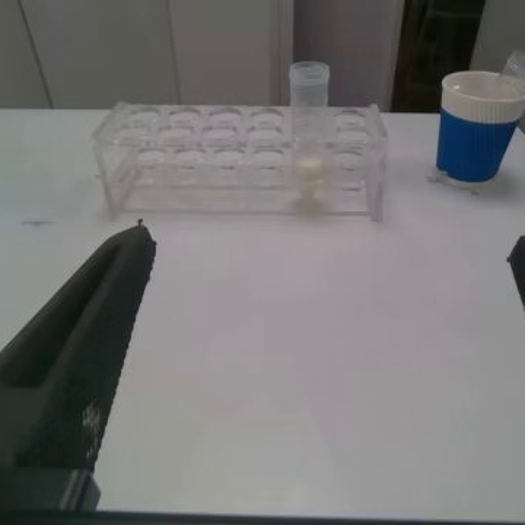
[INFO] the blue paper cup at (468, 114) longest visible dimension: 103 millimetres.
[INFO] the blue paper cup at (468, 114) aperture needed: 63 millimetres.
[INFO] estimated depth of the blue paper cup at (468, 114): 408 millimetres.
